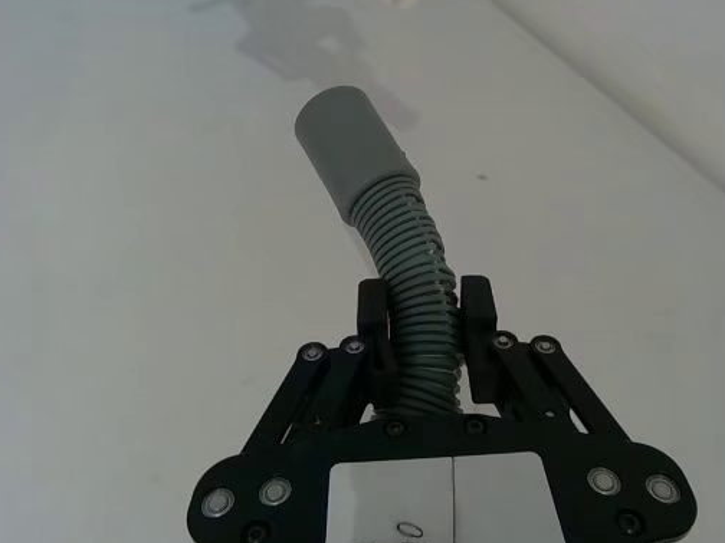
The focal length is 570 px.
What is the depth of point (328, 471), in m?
0.107
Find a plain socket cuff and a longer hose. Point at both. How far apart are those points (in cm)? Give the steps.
Plain socket cuff: at (345, 145), depth ≈ 17.5 cm
Longer hose: at (407, 260), depth ≈ 16.4 cm
Difference across the image ≈ 4.0 cm
Depth difference = 17.5 − 16.4 = 1.1 cm
Straight-line distance = √(difference across the image² + depth difference²) = √(4.0² + 1.1²) = 4.1 cm
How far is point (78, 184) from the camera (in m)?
0.298
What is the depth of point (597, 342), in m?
0.270
